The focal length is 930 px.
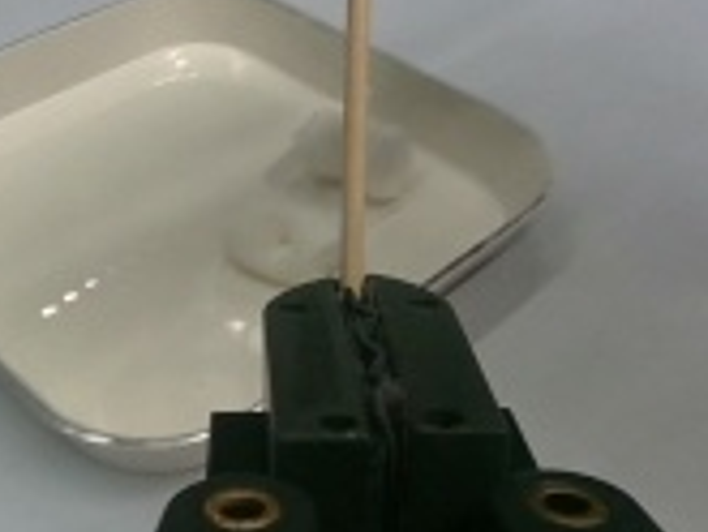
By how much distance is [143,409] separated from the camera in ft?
0.65

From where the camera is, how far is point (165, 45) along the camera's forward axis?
0.30m

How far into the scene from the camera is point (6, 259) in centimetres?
22.8

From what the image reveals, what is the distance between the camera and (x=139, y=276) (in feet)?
0.74

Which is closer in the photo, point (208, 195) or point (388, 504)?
point (388, 504)

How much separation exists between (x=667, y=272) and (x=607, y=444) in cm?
6.2

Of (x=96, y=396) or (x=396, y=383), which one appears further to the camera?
(x=96, y=396)

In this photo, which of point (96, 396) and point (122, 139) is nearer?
point (96, 396)

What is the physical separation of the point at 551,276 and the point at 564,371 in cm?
3.2

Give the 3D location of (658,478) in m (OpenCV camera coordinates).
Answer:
(0.063, 0.044, 0.197)

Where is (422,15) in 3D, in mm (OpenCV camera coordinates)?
(23, -88, 341)

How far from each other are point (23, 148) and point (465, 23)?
161 millimetres

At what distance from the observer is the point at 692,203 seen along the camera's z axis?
27.0 cm

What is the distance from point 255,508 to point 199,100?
22.9 cm

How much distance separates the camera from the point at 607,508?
2.90 inches

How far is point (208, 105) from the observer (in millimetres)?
286

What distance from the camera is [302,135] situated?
277 mm
